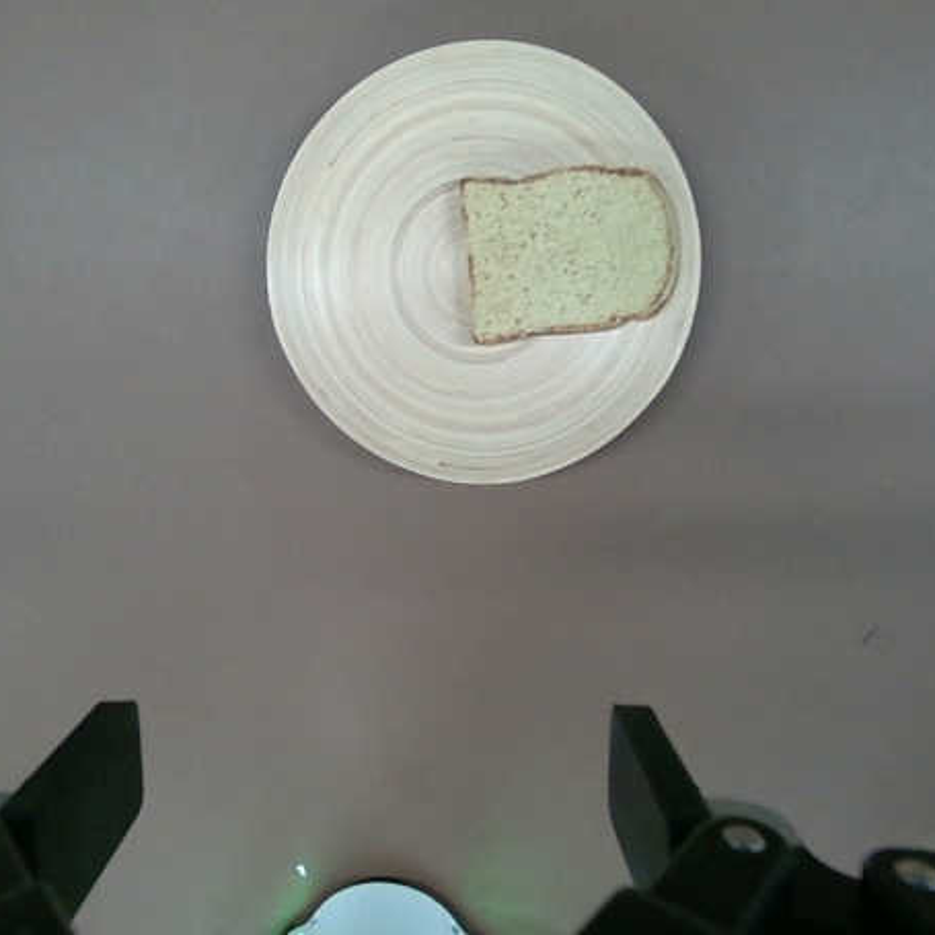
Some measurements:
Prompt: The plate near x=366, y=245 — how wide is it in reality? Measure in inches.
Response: 11.8

